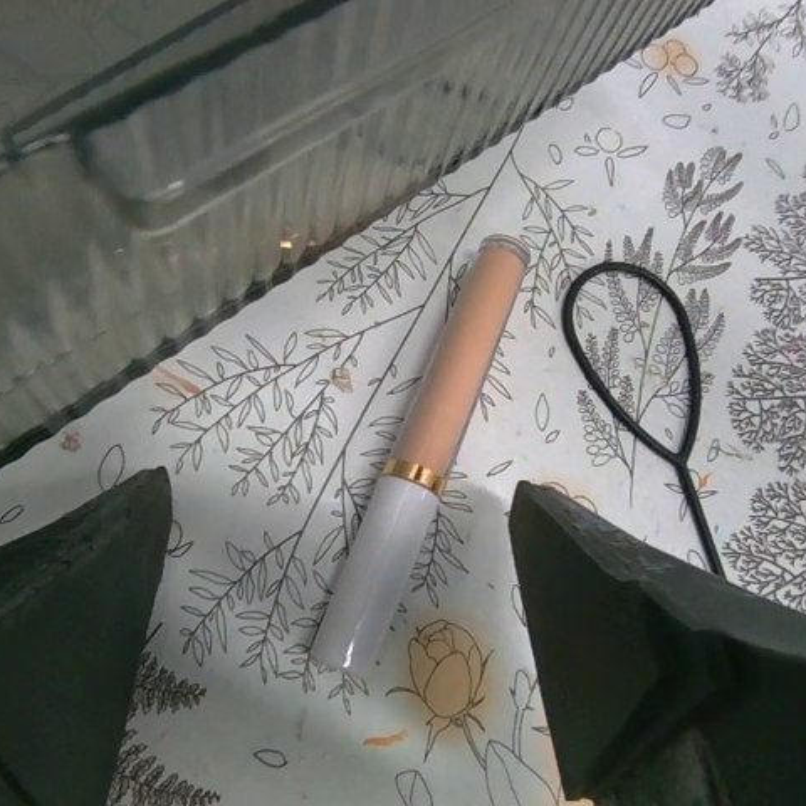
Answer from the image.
Measured from the camera, the slim peach gloss tube is 5.7 in away.
The real-world width of the slim peach gloss tube is close to 0.5 in.
Measured end to end, the slim peach gloss tube is approximately 4.2 in.
